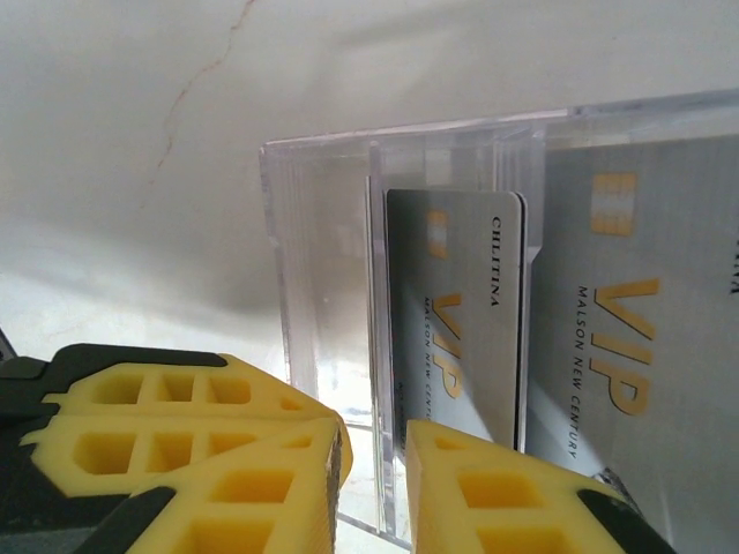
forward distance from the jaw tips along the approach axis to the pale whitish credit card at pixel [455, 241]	1.7 inches
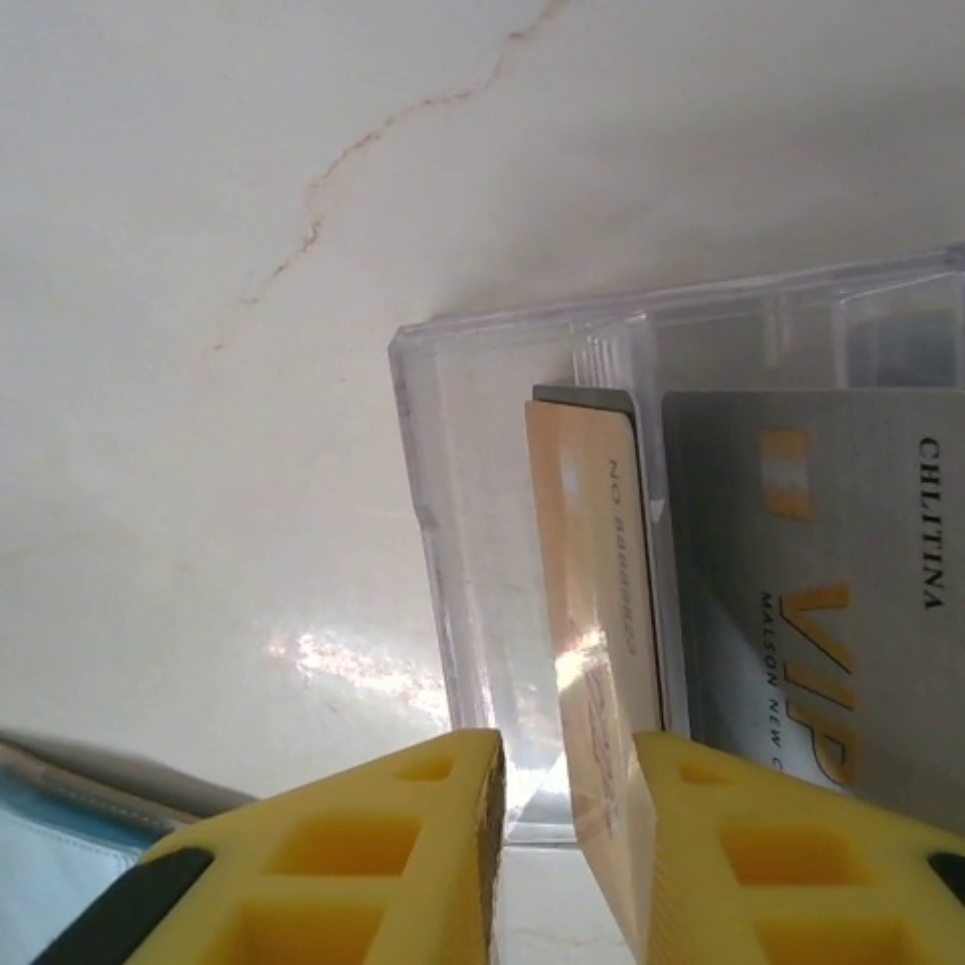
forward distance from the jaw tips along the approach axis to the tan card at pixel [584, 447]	1.2 inches
